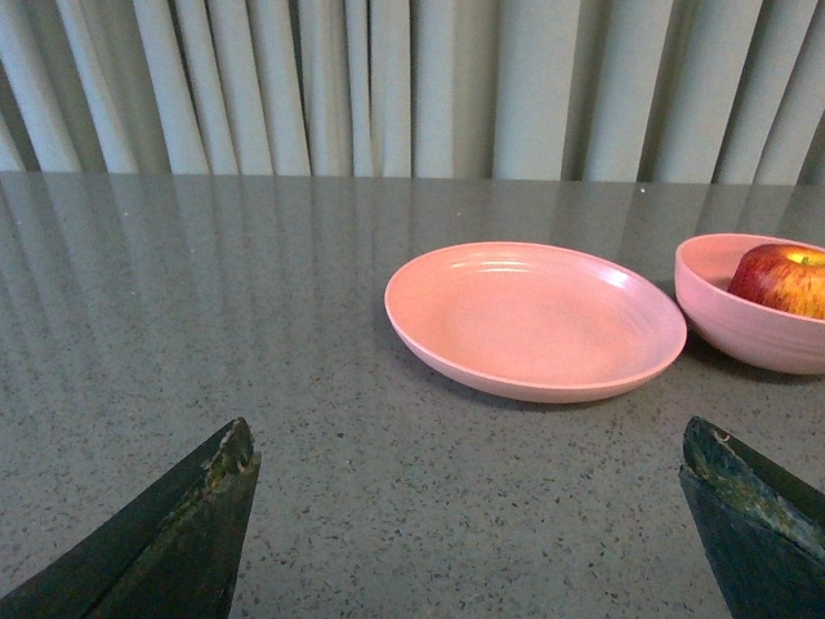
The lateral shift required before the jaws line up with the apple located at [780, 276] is 8.5 in right.
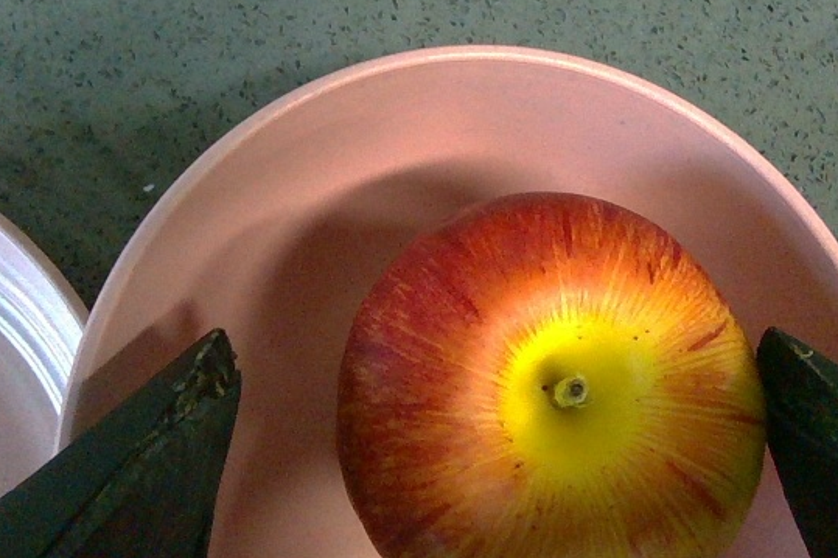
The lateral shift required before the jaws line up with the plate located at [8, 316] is 3.8 in left.
